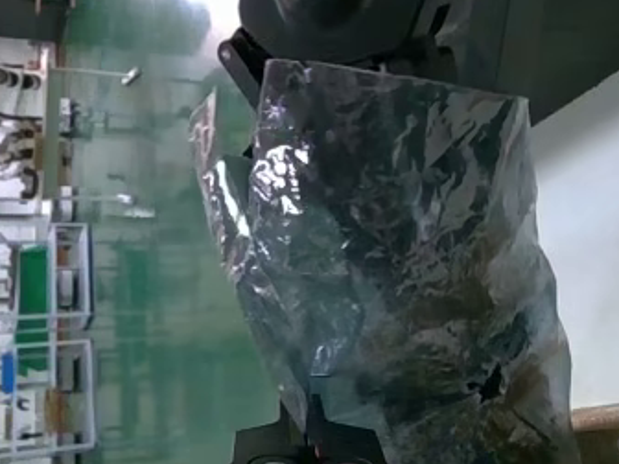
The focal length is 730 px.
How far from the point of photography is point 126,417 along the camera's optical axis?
545.4 centimetres

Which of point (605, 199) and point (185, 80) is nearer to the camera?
point (605, 199)

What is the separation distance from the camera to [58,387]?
630.8 centimetres

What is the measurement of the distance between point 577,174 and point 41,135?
14.730 feet

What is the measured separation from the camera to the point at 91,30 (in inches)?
270.92

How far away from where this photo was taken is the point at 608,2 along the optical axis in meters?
0.396

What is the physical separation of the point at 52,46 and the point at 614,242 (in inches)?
310.21

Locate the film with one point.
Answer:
(408, 269)

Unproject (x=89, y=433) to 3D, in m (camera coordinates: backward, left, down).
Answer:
(-6.210, 1.861, 1.691)

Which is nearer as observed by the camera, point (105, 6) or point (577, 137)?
point (577, 137)

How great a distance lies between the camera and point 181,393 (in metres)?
4.252

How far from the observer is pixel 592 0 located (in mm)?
391

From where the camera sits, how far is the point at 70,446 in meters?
6.124

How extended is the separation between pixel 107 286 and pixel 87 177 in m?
1.345

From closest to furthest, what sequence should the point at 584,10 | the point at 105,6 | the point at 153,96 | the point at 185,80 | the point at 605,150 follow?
the point at 584,10 → the point at 605,150 → the point at 185,80 → the point at 153,96 → the point at 105,6

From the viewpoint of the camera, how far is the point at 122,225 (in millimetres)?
5720

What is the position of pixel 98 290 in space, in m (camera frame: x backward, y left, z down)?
(-6.523, 1.903, 0.517)

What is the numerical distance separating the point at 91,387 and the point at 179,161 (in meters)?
2.880
